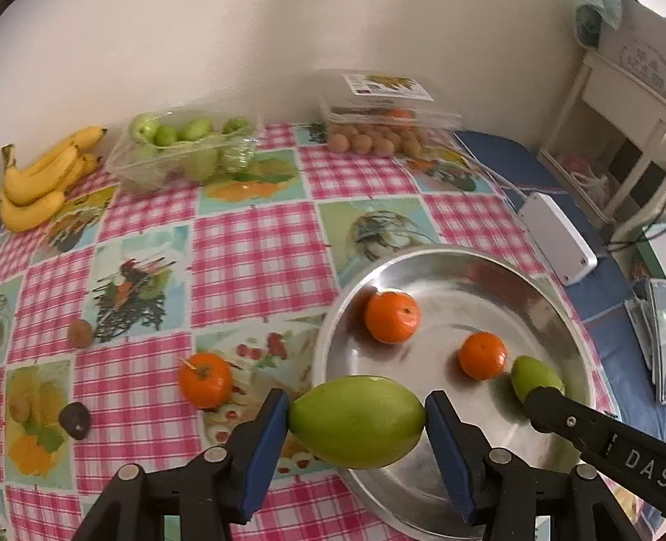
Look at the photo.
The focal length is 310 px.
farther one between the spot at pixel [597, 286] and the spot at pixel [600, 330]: the spot at pixel [597, 286]
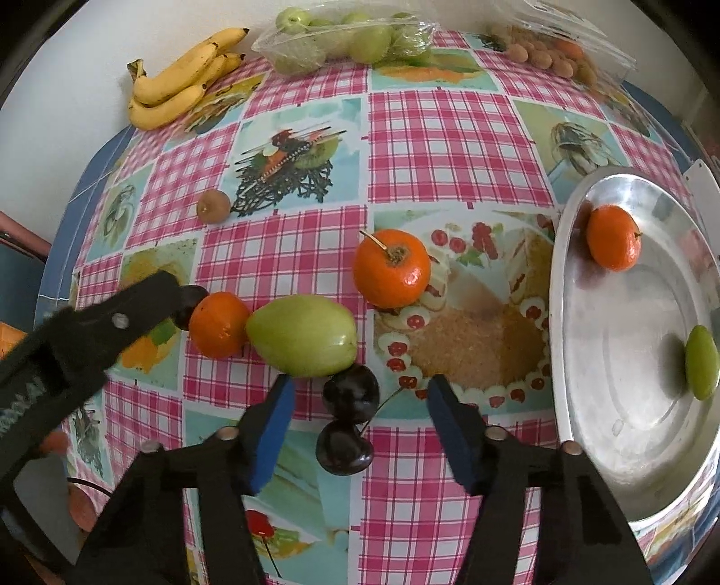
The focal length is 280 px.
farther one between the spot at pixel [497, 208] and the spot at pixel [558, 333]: the spot at pixel [497, 208]
